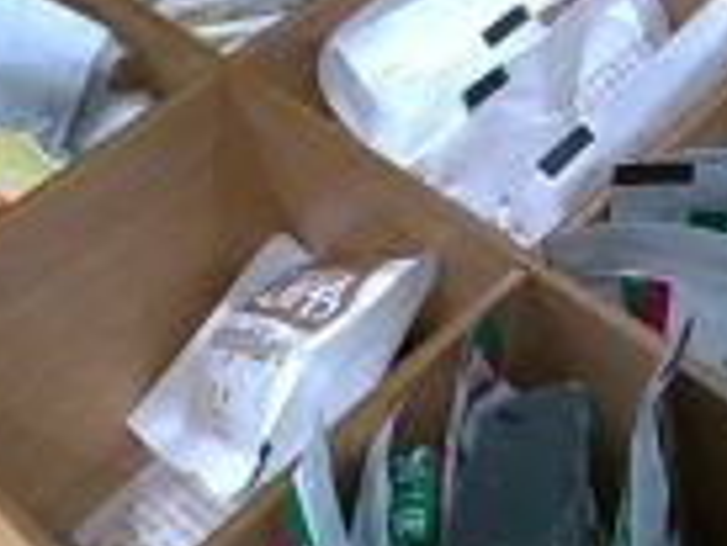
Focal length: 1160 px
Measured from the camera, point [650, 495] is 102 millimeters away.
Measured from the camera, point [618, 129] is 165 millimeters away.
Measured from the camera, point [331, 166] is 184 millimeters away.
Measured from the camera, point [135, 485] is 219 millimeters away.
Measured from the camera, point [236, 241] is 214 millimeters away.
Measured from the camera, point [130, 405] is 217 millimeters away.
